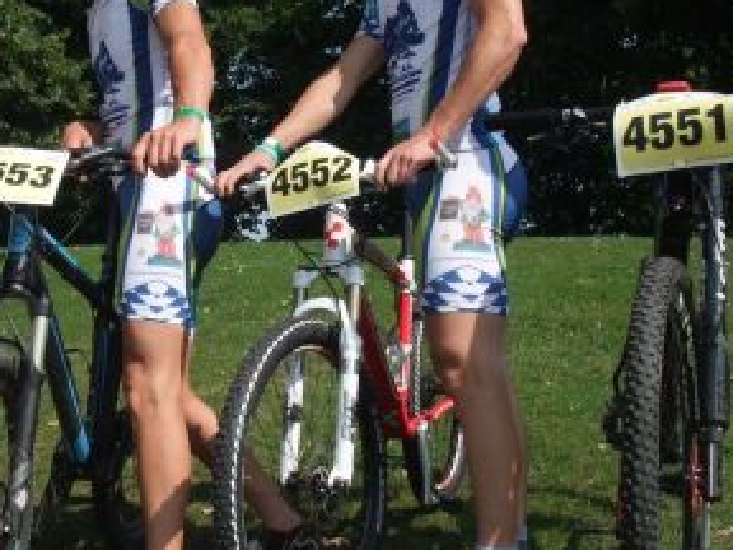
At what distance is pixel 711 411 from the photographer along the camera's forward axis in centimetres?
377

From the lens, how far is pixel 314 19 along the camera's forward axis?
34.2 metres

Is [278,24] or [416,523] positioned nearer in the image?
[416,523]

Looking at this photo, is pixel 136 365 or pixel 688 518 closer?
pixel 688 518

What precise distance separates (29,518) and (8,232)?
882mm

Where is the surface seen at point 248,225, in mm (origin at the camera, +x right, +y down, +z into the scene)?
(-2404, -1008, 29263)

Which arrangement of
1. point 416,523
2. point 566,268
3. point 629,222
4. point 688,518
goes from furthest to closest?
point 629,222
point 566,268
point 416,523
point 688,518

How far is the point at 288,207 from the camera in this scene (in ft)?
13.7

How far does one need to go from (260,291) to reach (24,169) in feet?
28.1

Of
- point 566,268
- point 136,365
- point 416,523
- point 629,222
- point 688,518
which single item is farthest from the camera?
point 629,222

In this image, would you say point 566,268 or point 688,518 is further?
point 566,268

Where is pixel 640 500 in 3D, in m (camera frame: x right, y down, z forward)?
(0.64, 0.53, 3.45)

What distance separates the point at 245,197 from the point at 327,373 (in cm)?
61

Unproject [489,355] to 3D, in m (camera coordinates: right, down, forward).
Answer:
(0.37, 0.24, 4.45)

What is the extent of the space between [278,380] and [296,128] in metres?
0.89

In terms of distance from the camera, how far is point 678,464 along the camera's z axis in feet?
13.3

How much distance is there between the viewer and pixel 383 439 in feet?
15.5

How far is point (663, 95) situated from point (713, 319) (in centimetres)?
61

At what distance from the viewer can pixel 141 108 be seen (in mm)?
4781

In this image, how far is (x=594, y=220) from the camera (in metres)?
31.5

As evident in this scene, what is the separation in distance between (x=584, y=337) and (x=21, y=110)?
20809 mm

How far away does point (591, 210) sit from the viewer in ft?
103

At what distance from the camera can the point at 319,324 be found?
4342mm
